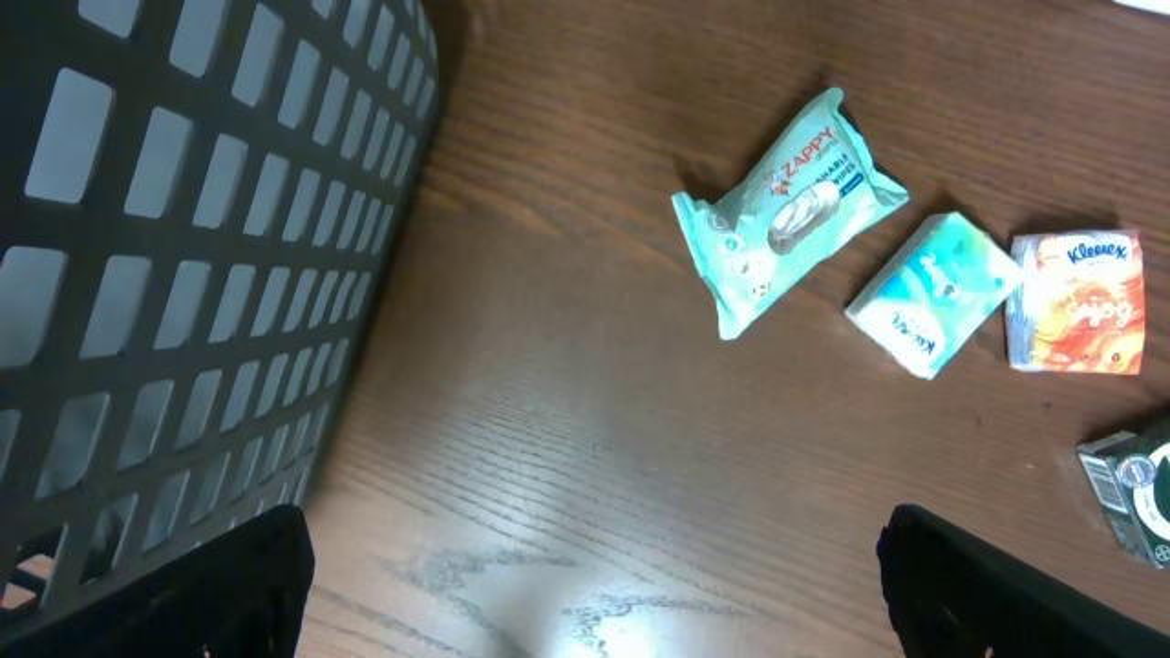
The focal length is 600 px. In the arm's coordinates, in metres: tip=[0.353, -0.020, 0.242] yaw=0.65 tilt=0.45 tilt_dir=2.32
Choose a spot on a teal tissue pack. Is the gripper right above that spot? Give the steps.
Teal tissue pack: pixel (933, 295)
Going straight down, the gripper lands at: (608, 384)
Gap right in the picture ≈ 0.166 m
Gap up in the picture ≈ 0.051 m
Picture right, in the arm's axes = (cos(yaw), sin(yaw)) = (cos(0.65), sin(0.65)) = (0.796, 0.605)
Picture up, in the arm's axes = (-sin(yaw), cos(yaw)) = (-0.605, 0.796)
Move = gap right × picture right + gap up × picture up = 0.166 × (0.796, 0.605) + 0.051 × (-0.605, 0.796) = (0.101, 0.141) m
New position = tip + move = (0.353, -0.020) + (0.101, 0.141) = (0.454, 0.121) m
Distance to move = √(0.101² + 0.141²) = 0.173 m
Lined up (within 0.02 m)? 0.173 ≥ 0.02, so no
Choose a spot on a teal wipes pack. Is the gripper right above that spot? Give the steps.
Teal wipes pack: pixel (814, 194)
Going straight down, the gripper lands at: (608, 384)
Gap right in the picture ≈ 0.103 m
Gap up in the picture ≈ 0.100 m
Picture right, in the arm's axes = (cos(yaw), sin(yaw)) = (cos(0.65), sin(0.65)) = (0.796, 0.605)
Picture up, in the arm's axes = (-sin(yaw), cos(yaw)) = (-0.605, 0.796)
Move = gap right × picture right + gap up × picture up = 0.103 × (0.796, 0.605) + 0.100 × (-0.605, 0.796) = (0.021, 0.142) m
New position = tip + move = (0.353, -0.020) + (0.021, 0.142) = (0.374, 0.122) m
Distance to move = √(0.021² + 0.142²) = 0.144 m
Lined up (within 0.02 m)? 0.144 ≥ 0.02, so no
